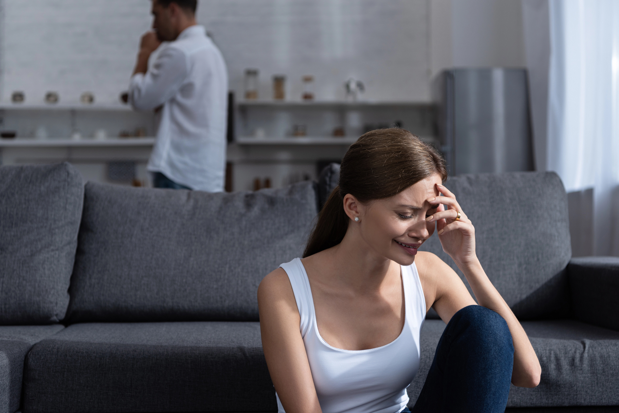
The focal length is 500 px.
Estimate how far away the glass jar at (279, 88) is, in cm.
473.0
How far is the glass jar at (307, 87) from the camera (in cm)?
480.1
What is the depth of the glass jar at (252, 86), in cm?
472.7
